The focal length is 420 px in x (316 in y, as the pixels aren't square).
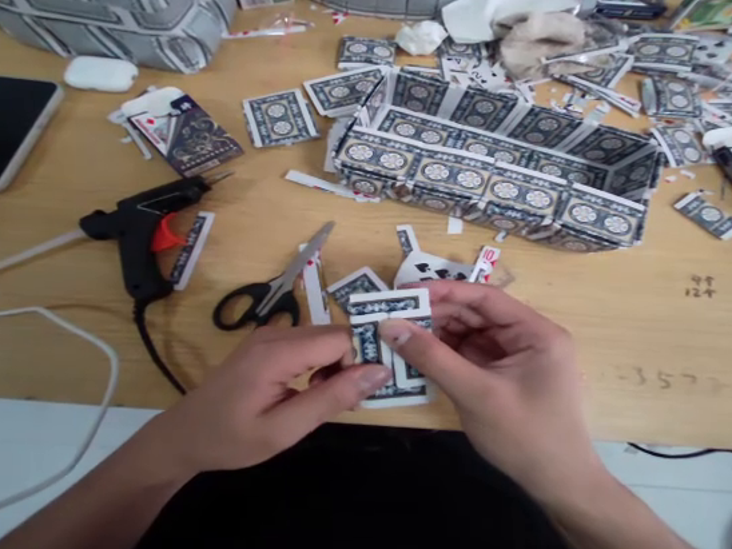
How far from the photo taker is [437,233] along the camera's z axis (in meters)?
0.360

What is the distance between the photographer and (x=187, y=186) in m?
0.343

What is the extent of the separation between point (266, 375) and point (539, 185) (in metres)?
0.245

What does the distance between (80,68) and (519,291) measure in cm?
49.2

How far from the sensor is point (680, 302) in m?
0.356

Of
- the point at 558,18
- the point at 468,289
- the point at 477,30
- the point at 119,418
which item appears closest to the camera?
the point at 468,289

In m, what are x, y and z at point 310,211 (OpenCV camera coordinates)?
(-0.049, -0.073, 0.361)

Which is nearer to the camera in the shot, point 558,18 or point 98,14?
point 98,14

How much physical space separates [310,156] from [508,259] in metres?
0.216

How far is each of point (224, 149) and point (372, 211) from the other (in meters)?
0.151

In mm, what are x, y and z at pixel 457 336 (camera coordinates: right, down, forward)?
(55, 48, 267)

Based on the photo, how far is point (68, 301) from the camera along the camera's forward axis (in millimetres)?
346

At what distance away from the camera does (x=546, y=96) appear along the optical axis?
382mm

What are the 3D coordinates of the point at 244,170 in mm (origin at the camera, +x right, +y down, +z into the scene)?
(-111, -124, 369)

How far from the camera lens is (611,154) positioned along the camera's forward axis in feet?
1.127

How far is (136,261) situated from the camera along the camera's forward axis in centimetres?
33.0

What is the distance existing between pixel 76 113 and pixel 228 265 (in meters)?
0.250

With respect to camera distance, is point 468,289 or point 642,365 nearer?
point 468,289

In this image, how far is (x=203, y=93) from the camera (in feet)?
1.253

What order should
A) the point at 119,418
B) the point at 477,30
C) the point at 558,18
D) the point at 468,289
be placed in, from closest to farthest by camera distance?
the point at 468,289 → the point at 119,418 → the point at 558,18 → the point at 477,30

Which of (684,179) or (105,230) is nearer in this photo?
(105,230)

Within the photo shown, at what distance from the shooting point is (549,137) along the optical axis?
1.129ft

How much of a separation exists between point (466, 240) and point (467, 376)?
18.1 centimetres
